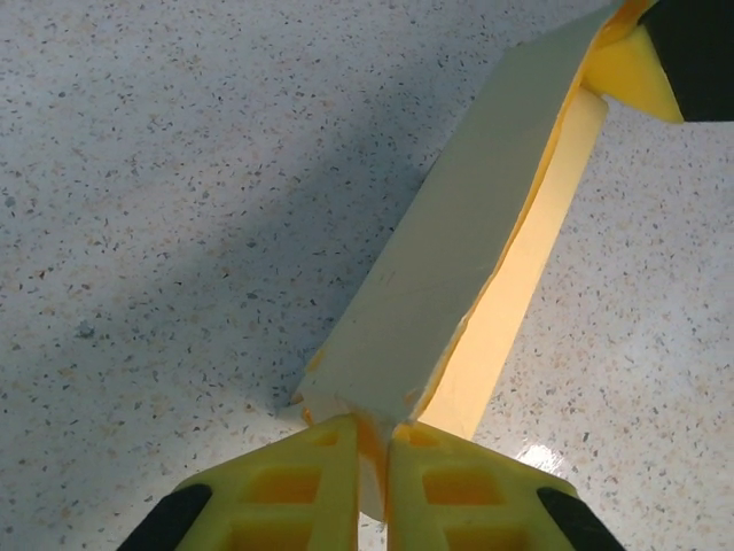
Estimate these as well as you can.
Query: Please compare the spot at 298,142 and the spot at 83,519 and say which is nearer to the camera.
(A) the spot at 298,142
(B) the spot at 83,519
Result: B
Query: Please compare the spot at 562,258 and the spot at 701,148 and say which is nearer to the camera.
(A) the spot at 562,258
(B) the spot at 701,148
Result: A
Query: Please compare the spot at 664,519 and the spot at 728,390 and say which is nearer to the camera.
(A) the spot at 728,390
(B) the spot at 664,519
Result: B
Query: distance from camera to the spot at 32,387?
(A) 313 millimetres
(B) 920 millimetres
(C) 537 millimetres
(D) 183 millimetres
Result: D
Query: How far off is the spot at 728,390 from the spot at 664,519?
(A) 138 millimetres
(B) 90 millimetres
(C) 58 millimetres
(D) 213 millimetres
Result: B
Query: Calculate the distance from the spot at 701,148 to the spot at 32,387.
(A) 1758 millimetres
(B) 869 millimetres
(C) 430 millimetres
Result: C
